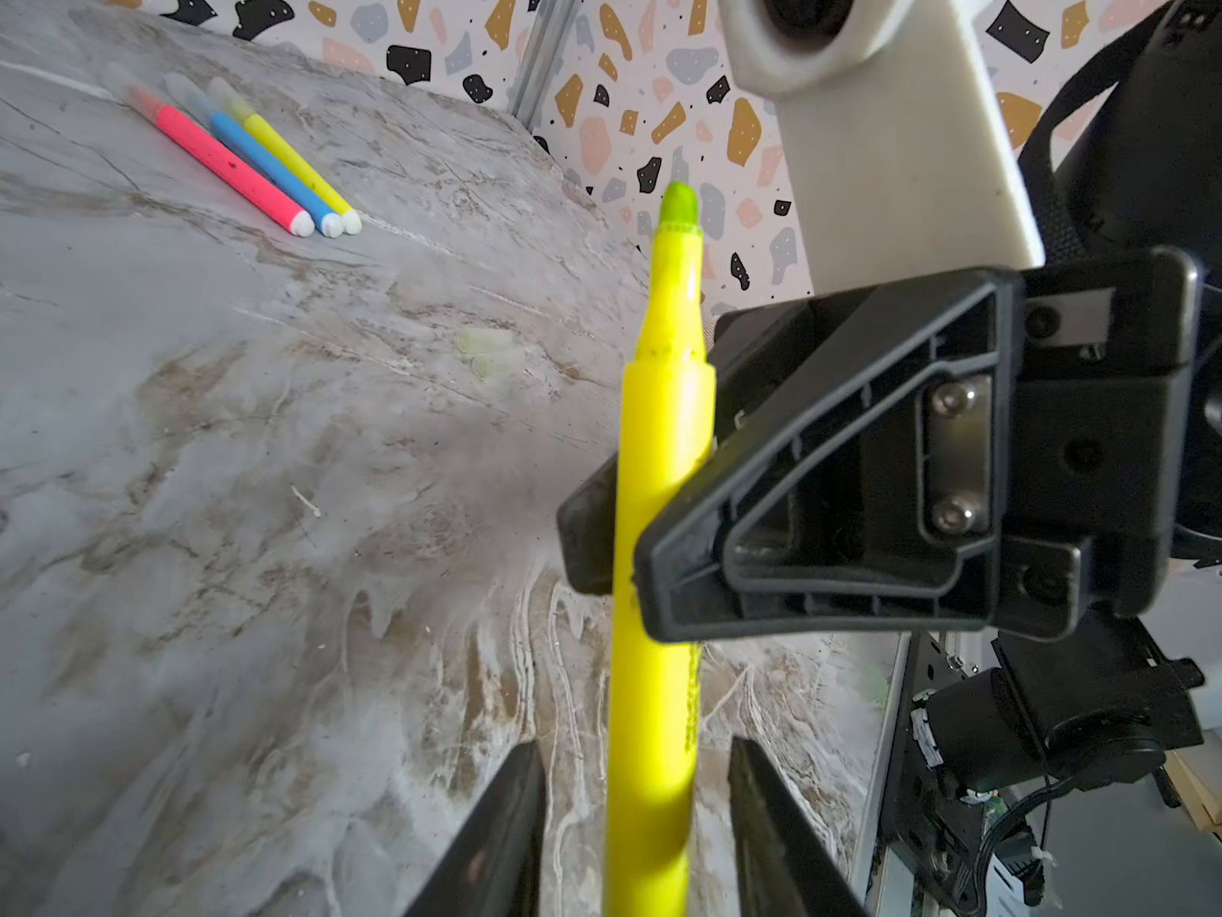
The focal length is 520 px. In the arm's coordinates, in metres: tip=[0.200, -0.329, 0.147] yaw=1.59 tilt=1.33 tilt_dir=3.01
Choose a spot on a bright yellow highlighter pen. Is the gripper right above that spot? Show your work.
Bright yellow highlighter pen: pixel (668, 390)
Spot straight below the gripper: (638, 781)
Offset right in the image ≈ -0.026 m (measured in the arm's xy plane; from this camera angle, the point appears right of the landing spot)
Offset up in the image ≈ 0.032 m
Image right, in the arm's axes = (cos(yaw), sin(yaw)) = (cos(1.59), sin(1.59)) = (-0.019, 1.000)
Image up, in the arm's axes = (-sin(yaw), cos(yaw)) = (-1.000, -0.019)
Move = offset right * image right + offset up * image up = -0.026 * (-0.019, 1.000) + 0.032 * (-1.000, -0.019) = (-0.032, -0.027) m
Goal = tip + move = (0.200, -0.329) + (-0.032, -0.027) = (0.168, -0.356) m
Distance to move = sqrt((-0.032)^2 + (-0.027)^2) = 0.042 m
Lined up (within 0.02 m)? 0.042 >= 0.02, so no
